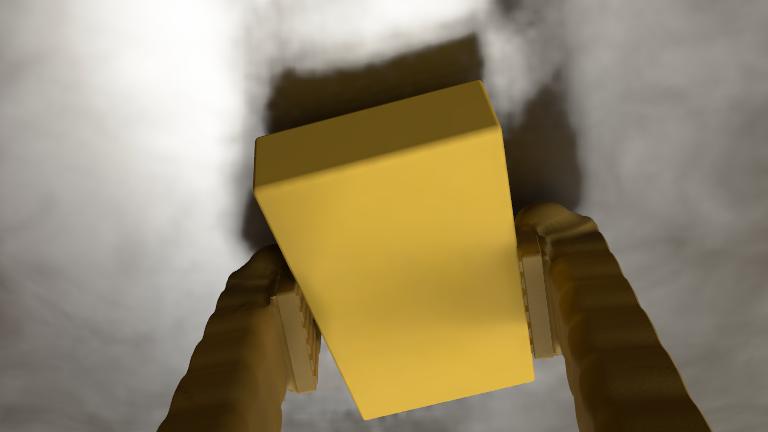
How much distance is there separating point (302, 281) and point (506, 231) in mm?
61

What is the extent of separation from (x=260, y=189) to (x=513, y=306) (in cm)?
9.4

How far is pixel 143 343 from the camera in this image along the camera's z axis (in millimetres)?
270

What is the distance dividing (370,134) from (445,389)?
111 mm

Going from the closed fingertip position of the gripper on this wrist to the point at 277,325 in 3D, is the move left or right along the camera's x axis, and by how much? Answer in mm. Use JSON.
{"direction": "left", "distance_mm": 41}

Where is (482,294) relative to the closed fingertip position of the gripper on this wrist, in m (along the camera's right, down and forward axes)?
(0.021, 0.001, -0.016)

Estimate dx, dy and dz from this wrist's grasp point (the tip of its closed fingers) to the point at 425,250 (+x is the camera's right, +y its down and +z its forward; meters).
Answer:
(0.002, -0.013, -0.032)

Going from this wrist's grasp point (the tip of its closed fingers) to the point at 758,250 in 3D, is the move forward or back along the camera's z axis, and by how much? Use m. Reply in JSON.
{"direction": "forward", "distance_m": 0.022}

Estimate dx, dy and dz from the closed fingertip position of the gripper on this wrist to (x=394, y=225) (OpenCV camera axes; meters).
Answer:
(-0.007, -0.021, -0.041)

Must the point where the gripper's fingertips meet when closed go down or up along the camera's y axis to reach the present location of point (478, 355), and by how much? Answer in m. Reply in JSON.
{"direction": "down", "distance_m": 0.025}

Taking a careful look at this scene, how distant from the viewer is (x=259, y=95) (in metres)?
0.196

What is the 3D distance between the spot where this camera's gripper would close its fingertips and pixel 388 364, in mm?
29

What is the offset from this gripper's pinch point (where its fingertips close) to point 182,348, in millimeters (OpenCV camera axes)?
(-91, 30, 41)

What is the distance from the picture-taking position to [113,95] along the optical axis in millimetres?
193

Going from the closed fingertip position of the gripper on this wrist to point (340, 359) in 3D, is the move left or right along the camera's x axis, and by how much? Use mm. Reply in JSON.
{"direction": "left", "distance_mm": 25}

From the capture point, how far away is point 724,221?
24.3 centimetres

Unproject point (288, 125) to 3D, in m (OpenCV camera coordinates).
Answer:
(-0.028, -0.027, 0.204)

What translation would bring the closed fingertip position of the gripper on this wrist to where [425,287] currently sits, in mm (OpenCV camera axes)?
(2, -1, -21)

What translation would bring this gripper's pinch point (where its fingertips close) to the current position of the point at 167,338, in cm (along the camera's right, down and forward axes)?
(-9.5, 2.5, 3.6)

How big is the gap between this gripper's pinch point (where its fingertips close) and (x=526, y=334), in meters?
0.042
